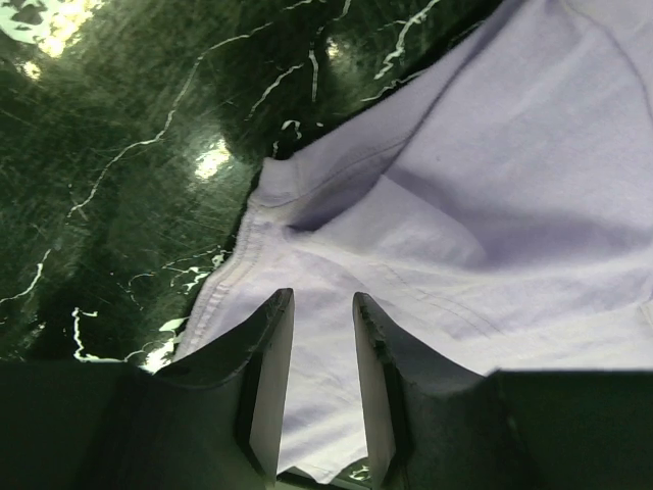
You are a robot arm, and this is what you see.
Q1. Give me the direct distance from the point at (79,343) to the point at (440,29).
A. 0.04m
B. 0.23m
C. 0.13m
D. 0.07m
A1. B. 0.23m

Q2. Estimate how far from the lens the point at (589,180) is.
A. 0.13m
B. 0.26m
C. 0.18m
A2. C. 0.18m

Q3. How far away from the viewer does the point at (253,448) sit?
A. 0.07m
B. 0.15m
A3. A. 0.07m

Q4. Find the distance between the point at (589,180) and the point at (253,448).
A. 0.11m
B. 0.19m
A4. B. 0.19m

Q5. How far back from the lens is the point at (127,299)?
A. 0.06m
B. 0.20m
C. 0.11m
D. 0.03m
A5. B. 0.20m

Q6. Answer this for the image: the point at (79,343) closer to the camera than the point at (139,45)?
A. No
B. Yes
A6. A. No

Q7. How far away from the viewer does the point at (343,246) sit?
A. 0.17m
B. 0.28m
A7. A. 0.17m

